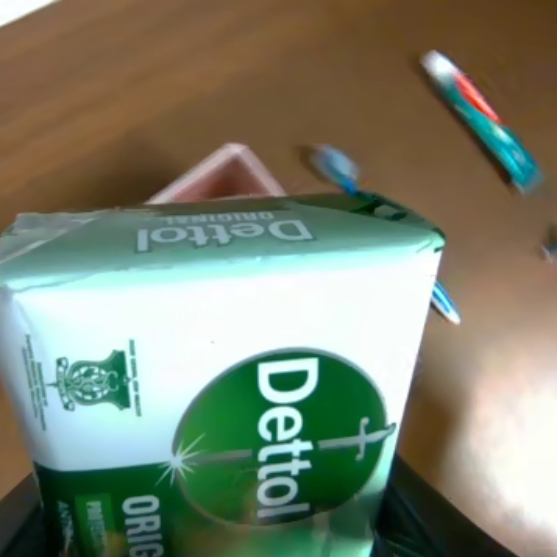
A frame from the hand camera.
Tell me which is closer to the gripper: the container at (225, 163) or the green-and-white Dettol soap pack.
green-and-white Dettol soap pack
